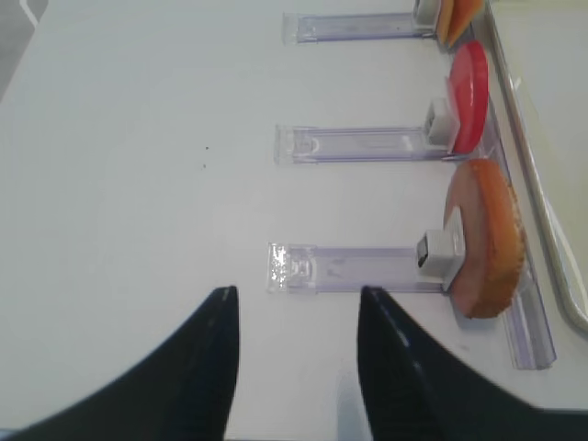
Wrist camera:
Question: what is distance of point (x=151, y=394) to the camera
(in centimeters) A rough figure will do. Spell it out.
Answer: Seven centimetres.

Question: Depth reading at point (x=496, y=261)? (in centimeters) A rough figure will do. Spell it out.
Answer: Twenty-three centimetres.

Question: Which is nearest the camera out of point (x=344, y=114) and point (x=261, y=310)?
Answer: Point (x=261, y=310).

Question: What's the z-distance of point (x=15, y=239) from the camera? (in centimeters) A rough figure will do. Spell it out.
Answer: Thirty-six centimetres.

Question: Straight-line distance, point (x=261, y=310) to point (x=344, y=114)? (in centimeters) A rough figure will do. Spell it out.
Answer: Nineteen centimetres.

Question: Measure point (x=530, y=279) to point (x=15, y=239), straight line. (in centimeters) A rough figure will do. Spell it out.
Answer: Thirty-nine centimetres.

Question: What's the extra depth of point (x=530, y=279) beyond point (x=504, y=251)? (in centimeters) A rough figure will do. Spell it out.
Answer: Eight centimetres.

